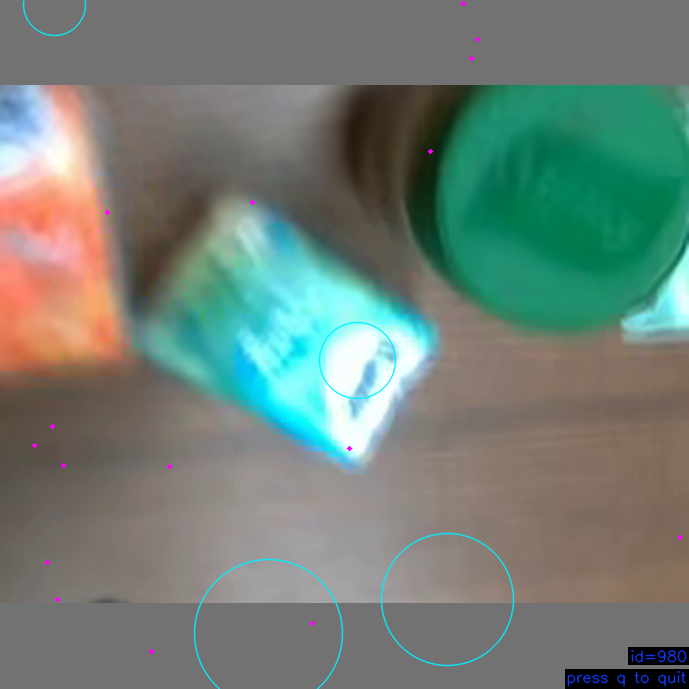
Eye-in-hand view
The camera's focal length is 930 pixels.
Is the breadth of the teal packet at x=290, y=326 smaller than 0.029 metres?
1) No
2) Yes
1
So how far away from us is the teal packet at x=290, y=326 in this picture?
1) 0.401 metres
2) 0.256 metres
2
